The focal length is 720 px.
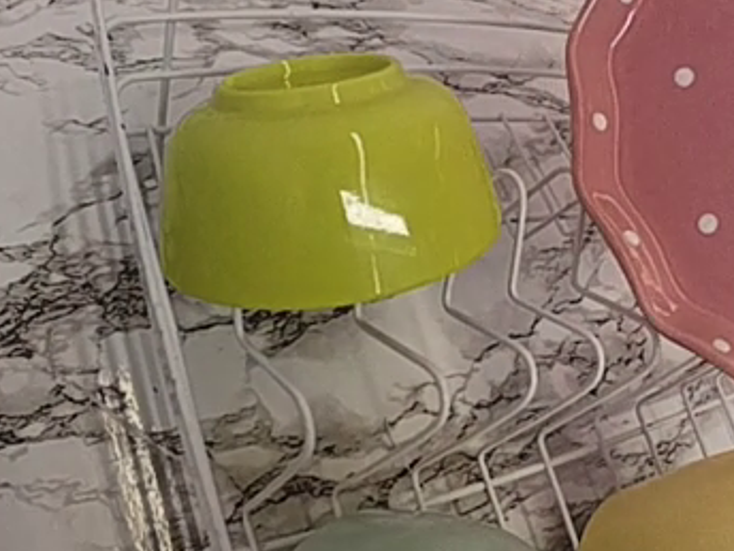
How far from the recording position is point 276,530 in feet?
0.800

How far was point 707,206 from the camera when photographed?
8.18 inches

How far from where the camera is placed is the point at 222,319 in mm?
278

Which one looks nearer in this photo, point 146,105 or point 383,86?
point 383,86

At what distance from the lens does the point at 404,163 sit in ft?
0.632

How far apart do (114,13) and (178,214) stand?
0.200 m

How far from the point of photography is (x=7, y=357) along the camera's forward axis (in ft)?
0.790

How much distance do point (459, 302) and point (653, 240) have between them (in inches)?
4.75

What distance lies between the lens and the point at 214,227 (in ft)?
0.633

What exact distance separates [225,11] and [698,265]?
10.50 inches

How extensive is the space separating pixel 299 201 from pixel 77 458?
126mm

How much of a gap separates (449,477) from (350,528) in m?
0.087

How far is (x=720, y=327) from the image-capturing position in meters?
0.199

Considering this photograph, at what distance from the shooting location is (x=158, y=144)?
1.019 ft

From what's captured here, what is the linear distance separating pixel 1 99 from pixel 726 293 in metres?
0.303

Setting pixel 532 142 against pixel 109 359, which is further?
pixel 532 142

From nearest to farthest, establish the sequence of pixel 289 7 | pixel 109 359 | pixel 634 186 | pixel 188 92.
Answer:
pixel 634 186, pixel 109 359, pixel 188 92, pixel 289 7

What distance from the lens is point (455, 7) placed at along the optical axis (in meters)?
0.439

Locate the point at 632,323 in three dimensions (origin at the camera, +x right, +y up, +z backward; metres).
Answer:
(0.137, -0.023, -0.354)

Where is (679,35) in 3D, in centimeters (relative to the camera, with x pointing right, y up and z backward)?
(10.2, 7.9, -21.3)

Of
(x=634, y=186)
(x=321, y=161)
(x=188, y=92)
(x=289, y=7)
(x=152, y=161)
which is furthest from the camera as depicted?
(x=289, y=7)

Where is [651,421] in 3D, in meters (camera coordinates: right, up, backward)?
(0.139, -0.069, -0.327)

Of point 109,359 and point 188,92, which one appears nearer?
point 109,359
